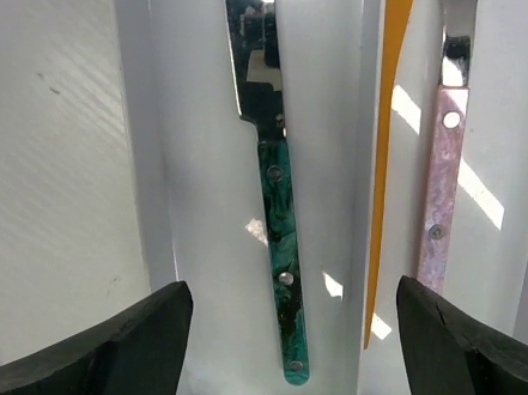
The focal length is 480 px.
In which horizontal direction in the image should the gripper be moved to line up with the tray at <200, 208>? left
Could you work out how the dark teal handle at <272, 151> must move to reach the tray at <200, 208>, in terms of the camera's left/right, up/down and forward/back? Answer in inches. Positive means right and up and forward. [-1.2, -0.8, 0.5]
